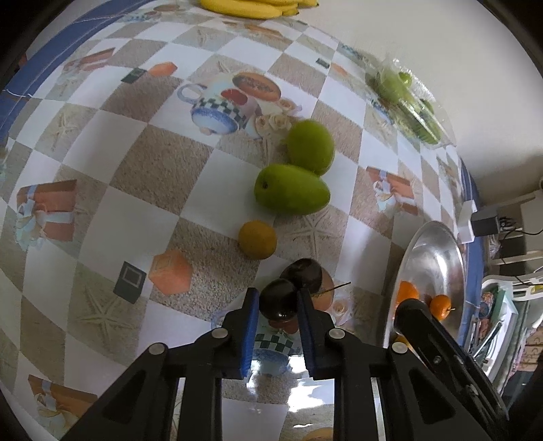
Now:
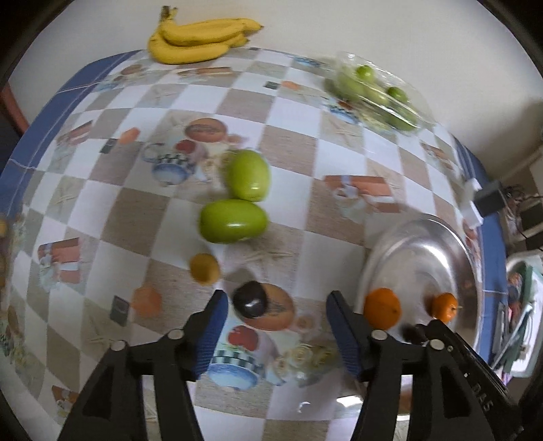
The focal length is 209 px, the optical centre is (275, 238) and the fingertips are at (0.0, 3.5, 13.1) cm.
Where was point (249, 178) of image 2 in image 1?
[321, 149]
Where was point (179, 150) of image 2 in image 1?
[227, 98]
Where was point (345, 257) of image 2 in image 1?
[377, 247]
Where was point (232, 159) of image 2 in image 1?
[289, 124]
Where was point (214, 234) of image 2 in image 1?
[277, 200]
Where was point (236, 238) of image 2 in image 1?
[298, 210]
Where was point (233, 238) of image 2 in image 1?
[295, 210]
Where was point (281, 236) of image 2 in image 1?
[329, 216]
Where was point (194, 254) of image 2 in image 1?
[244, 219]
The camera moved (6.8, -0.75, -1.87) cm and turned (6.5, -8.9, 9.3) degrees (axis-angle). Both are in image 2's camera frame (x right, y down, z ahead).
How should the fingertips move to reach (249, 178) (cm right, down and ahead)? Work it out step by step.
In image 1: (321, 149)
Lens distortion: small
Without the rotation = (321, 149) rotated by (-6.5, 8.9, -9.3) degrees = (340, 164)
Disparity in x = 340 - 249 = 91 px
Pixels from centre = 340 - 275 = 65 px
Depth = (focal length * move right - pixels from centre * move ahead) / disparity = (209 * 6.8 - 65 * (-1.87)) / 91 = (1421.2 - (-121.55)) / 91 = 1542.75 / 91 = 17.0 cm
Right of the camera: about -2.1 cm
Down from the camera: about -5.1 cm
From the fingertips = (right, down, depth) - fingertips = (-2.1, -5.1, 17.0) - (0.0, 3.5, 13.1) = (-2.1, -8.6, 3.9) cm
Would the fingertips close on that exact spot? no
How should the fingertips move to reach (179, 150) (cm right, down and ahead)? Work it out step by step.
In image 1: (227, 98)
Lens distortion: noticeable, but triangulation still works here
Without the rotation = (227, 98) rotated by (-6.5, 8.9, -9.3) degrees = (244, 139)
Disparity in x = 244 - 179 = 65 px
Pixels from centre = 244 - 275 = -31 px
Depth = (focal length * move right - pixels from centre * move ahead) / disparity = (209 * 6.8 - (-31) * (-1.87)) / 65 = (1421.2 - 57.97) / 65 = 1363.23 / 65 = 21.0 cm
Right of the camera: about -11.2 cm
Down from the camera: about -10.3 cm
From the fingertips = (right, down, depth) - fingertips = (-11.2, -10.3, 21.0) - (0.0, 3.5, 13.1) = (-11.2, -13.8, 7.9) cm
Would the fingertips close on that exact spot? no
